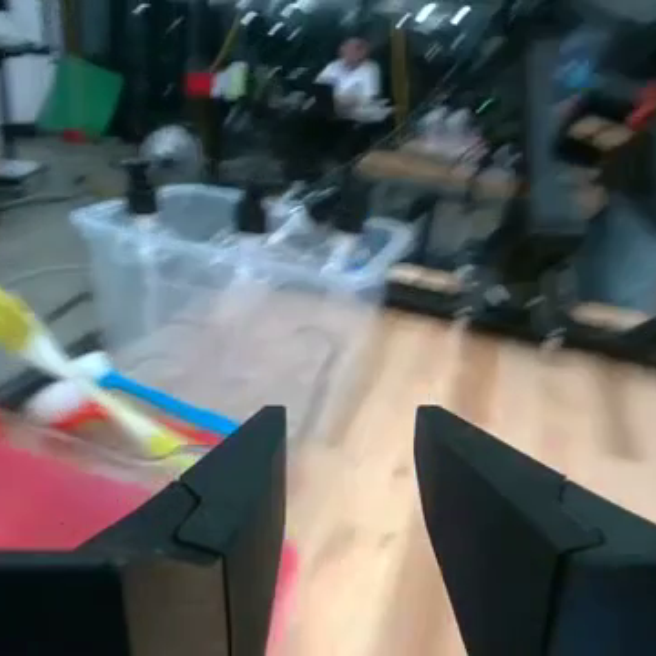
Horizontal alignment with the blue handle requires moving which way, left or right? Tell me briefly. The blue handle? left.
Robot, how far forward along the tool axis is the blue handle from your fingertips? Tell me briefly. 11.7 inches from the fingertips.
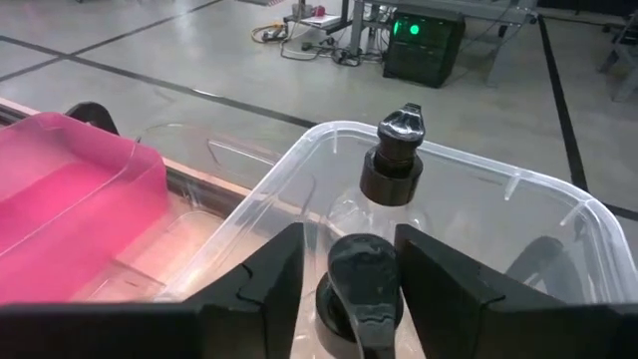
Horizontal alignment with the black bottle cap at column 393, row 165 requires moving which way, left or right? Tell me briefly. The black bottle cap at column 393, row 165? right.
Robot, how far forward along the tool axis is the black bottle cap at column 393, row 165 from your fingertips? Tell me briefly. 2.1 inches from the fingertips.
